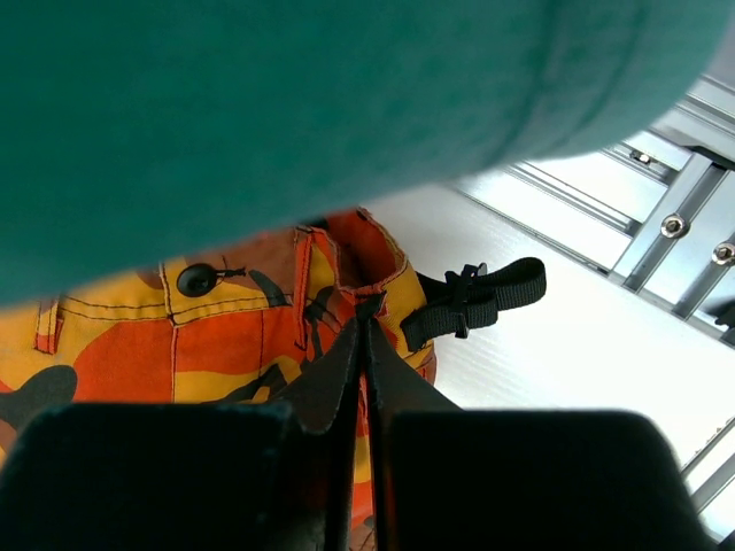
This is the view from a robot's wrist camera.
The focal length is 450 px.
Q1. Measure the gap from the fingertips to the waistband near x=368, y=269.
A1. Roughly 2.1 inches.

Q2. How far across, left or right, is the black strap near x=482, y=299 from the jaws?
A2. 1.8 inches right.

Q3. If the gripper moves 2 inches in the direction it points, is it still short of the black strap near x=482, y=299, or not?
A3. No.

